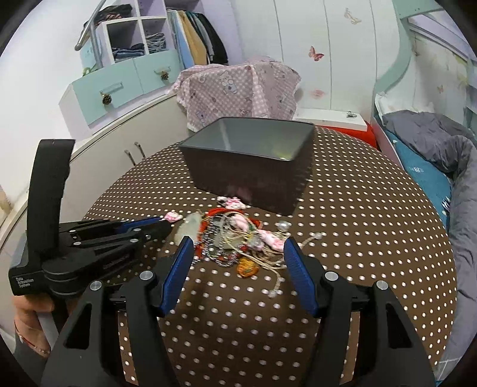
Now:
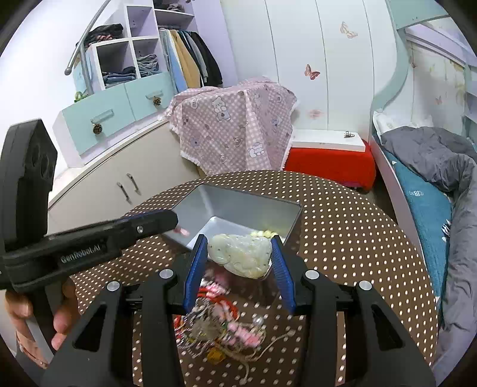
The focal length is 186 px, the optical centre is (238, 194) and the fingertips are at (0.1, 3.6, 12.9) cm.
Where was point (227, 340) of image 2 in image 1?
[255, 246]
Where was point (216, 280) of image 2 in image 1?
[239, 191]
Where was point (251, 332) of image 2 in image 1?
[277, 236]
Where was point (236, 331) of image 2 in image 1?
[262, 234]
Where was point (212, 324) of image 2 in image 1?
[235, 234]
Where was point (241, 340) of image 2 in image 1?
[268, 243]
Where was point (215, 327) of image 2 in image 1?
[239, 236]
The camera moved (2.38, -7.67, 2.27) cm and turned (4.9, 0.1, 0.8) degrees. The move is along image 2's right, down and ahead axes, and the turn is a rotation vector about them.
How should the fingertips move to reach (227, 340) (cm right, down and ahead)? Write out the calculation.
In image 1: (255, 246)
Lens distortion: too large to triangulate
Estimated depth ~ 13.1 cm
Right of the camera ~ -1.0 cm
Down from the camera ~ 13.4 cm
From the fingertips = (right, down, depth) - fingertips = (-1.0, 13.4, 13.1) - (0.1, 3.6, 12.9) = (-1.1, 9.8, 0.2) cm
Would closing now pinch that exact spot? no
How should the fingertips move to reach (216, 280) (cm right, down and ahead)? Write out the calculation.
In image 1: (239, 191)
Lens distortion: too large to triangulate
Estimated depth ~ 17.8 cm
Right of the camera ~ -2.2 cm
Down from the camera ~ 9.0 cm
From the fingertips = (right, down, depth) - fingertips = (-2.2, 9.0, 17.8) - (0.1, 3.6, 12.9) = (-2.3, 5.4, 4.9) cm
Would closing now pinch that exact spot? no
